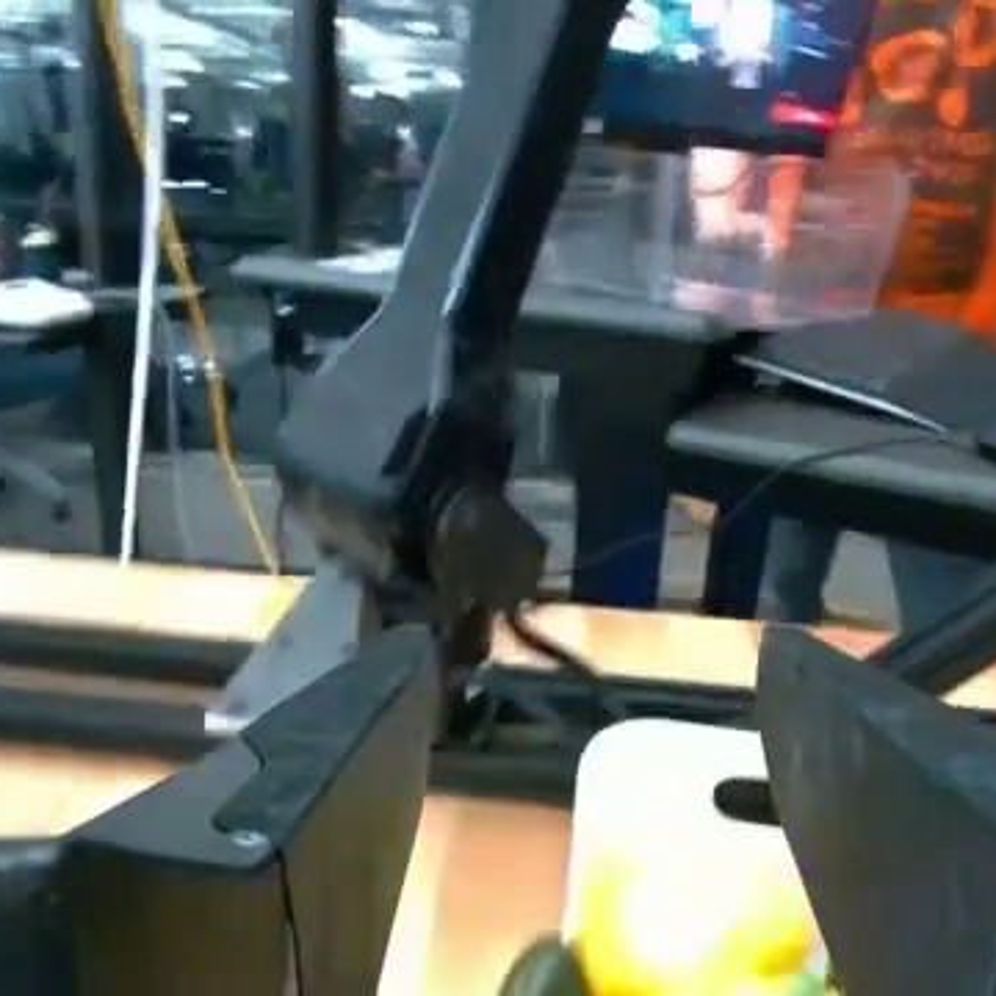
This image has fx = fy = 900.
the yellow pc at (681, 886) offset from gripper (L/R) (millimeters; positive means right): +35
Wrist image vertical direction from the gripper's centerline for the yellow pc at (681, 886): down
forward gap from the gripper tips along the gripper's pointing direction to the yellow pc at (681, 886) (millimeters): 105
